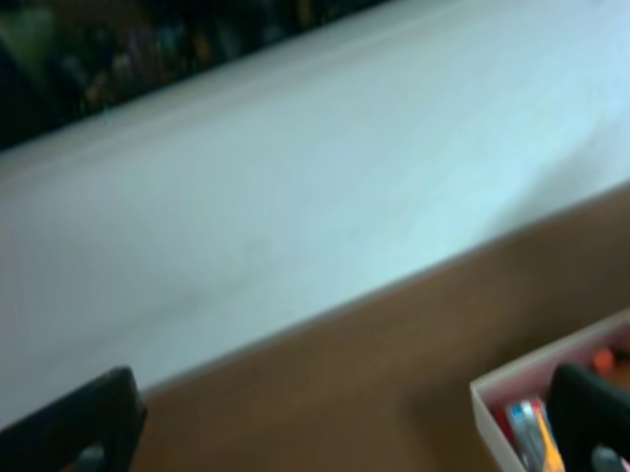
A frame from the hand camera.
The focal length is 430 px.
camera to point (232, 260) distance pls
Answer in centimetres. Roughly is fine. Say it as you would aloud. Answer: Sixty-one centimetres.
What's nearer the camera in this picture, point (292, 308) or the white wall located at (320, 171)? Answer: The white wall located at (320, 171).
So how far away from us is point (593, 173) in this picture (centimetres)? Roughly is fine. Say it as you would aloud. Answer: Sixty-seven centimetres.
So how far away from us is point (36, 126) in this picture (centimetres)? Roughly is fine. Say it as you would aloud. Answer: Forty-nine centimetres.
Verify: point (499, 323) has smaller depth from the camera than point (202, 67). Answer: No.
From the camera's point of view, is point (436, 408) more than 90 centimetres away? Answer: No.
